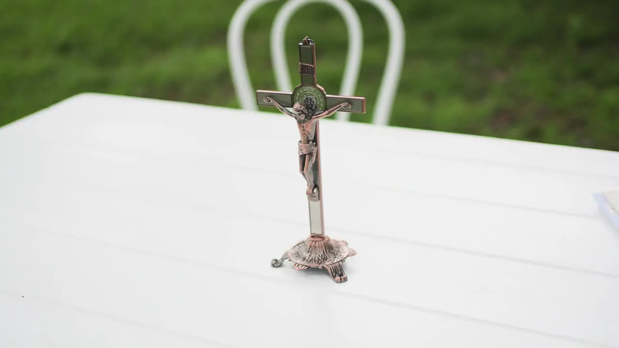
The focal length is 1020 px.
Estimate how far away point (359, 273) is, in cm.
92.7
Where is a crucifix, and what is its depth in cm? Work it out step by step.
Location: (309, 161)
Opposite edges: (304, 38), (335, 282)
Apparent size = √((335 - 304)² + (282 - 38)²) = 246 px
Real size ≈ 21.5 cm
Distance from the camera = focal length × real size / apparent size = 1020 × 21.5 / 246 = 89.1 cm
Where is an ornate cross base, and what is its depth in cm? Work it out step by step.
Location: (318, 256)
Opposite edges: (273, 259), (356, 253)
Apparent size = √((356 - 273)² + (259 - 253)²) = 83 px
Real size ≈ 7.5 cm
Distance from the camera = focal length × real size / apparent size = 1020 × 7.5 / 83 = 92.2 cm
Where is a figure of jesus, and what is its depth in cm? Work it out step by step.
Location: (307, 132)
Opposite edges: (306, 96), (310, 194)
Apparent size = √((310 - 306)² + (194 - 96)²) = 98 px
Real size ≈ 8.5 cm
Distance from the camera = focal length × real size / apparent size = 1020 × 8.5 / 98 = 88.5 cm
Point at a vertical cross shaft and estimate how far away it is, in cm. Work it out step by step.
Location: (316, 166)
Opposite edges: (306, 36), (319, 235)
Apparent size = √((319 - 306)² + (235 - 36)²) = 199 px
Real size ≈ 17.6 cm
Distance from the camera = focal length × real size / apparent size = 1020 × 17.6 / 199 = 90.2 cm
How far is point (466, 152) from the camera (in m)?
1.160
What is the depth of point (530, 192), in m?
1.059
